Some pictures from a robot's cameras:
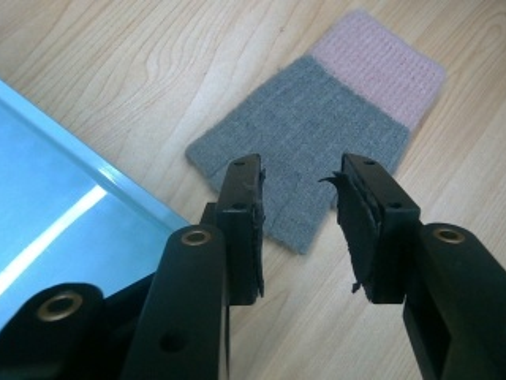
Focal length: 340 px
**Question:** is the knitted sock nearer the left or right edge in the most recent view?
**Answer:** Right.

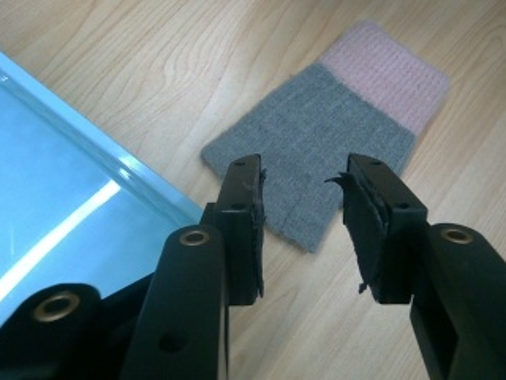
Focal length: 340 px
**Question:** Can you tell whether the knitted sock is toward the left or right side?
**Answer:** Right.

